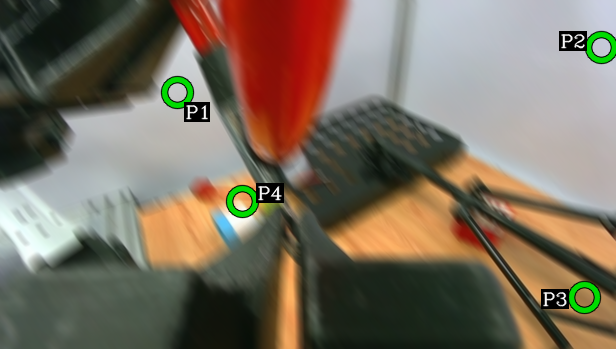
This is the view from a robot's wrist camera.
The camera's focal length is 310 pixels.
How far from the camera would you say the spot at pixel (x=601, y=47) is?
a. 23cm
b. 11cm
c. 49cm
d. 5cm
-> c
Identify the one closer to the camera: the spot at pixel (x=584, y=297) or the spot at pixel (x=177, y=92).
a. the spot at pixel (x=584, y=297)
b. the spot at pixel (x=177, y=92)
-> a
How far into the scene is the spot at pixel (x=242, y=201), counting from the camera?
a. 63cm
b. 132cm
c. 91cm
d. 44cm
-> a
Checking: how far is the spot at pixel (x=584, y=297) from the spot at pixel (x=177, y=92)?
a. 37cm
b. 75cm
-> b
